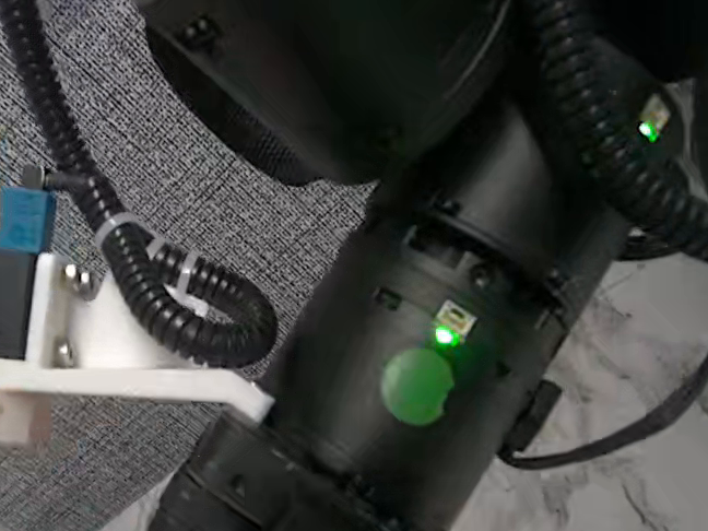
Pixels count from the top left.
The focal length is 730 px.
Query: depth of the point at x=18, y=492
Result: About 0.732 meters.
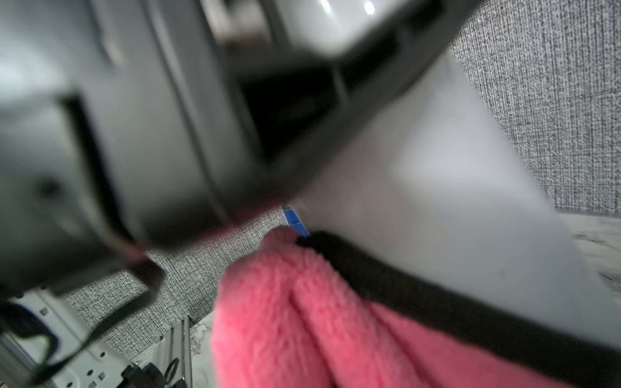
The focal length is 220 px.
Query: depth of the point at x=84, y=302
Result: About 0.518 meters.
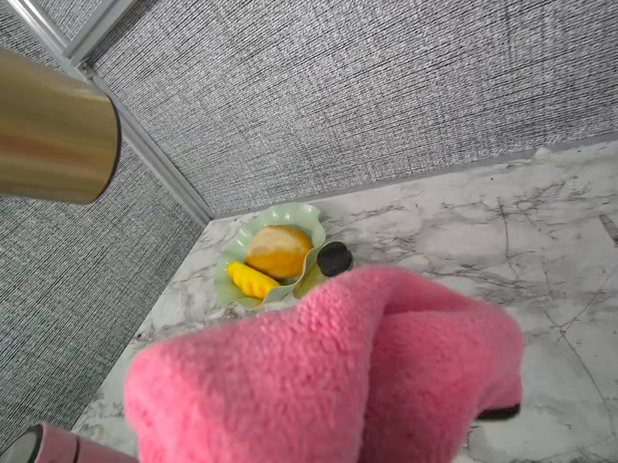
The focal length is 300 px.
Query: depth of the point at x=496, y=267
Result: About 0.379 meters.
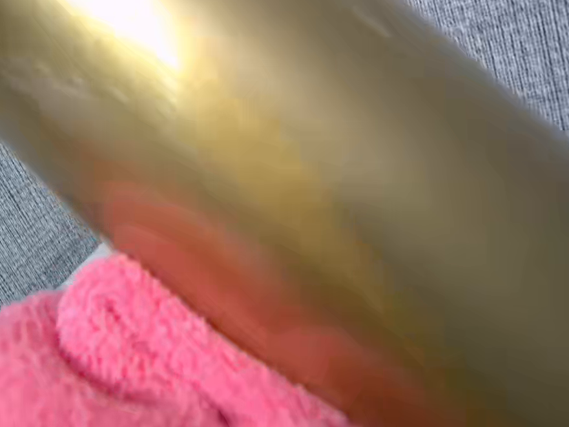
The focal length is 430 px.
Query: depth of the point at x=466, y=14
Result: About 0.513 meters.
